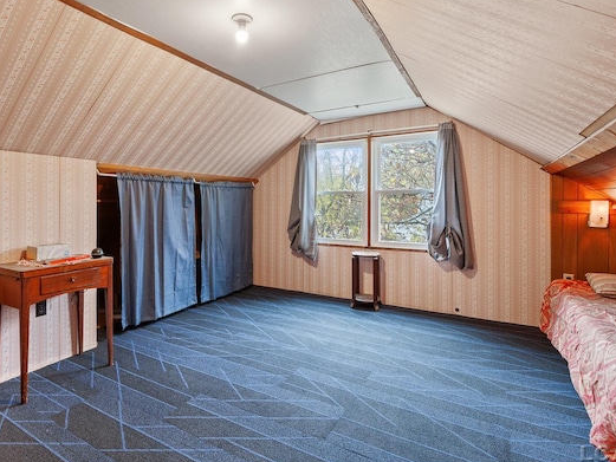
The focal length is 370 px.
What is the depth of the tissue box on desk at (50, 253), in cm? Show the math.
Endpoints: (25, 254), (71, 251)
Actual span ≈ 34.0 cm
Span in the image = √((71 - 25)² + (254 - 251)²) = 46 px
Depth = focal length · actual span / span in the image = 370 · 34.0 / 46 = 273.5 cm
